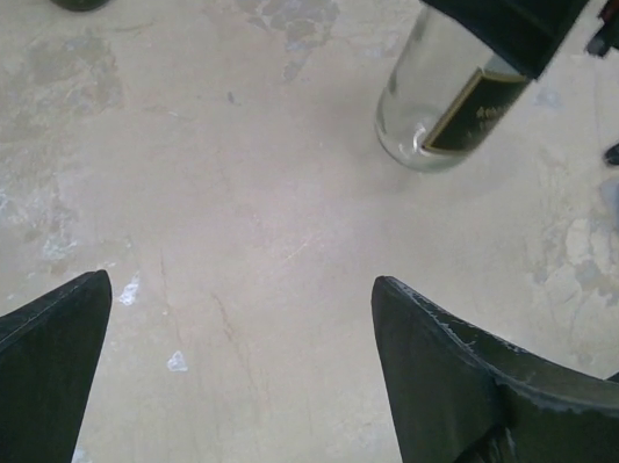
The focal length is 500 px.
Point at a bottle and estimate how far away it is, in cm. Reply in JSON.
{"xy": [455, 87], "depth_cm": 30.3}
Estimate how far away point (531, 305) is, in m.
0.444
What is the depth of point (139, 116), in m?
0.446
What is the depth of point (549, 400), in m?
0.060
